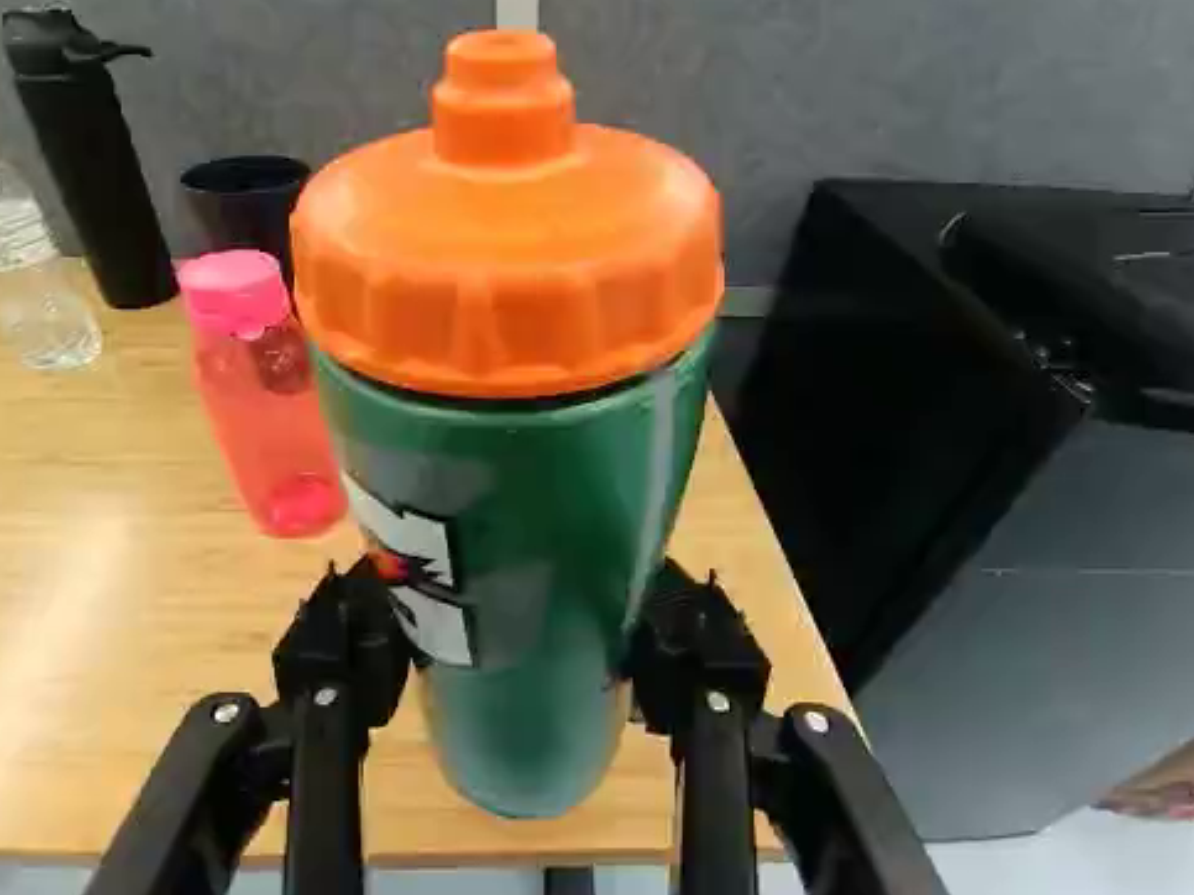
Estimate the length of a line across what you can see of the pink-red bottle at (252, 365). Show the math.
Real size ≈ 18.1 cm
Opposite edges: (224, 253), (296, 536)
Size in pixels = sqrt((296 - 224)^2 + (536 - 253)^2) = 292 px
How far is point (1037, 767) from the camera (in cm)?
69.9
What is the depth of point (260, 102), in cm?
63.6
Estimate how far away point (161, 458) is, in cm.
45.4
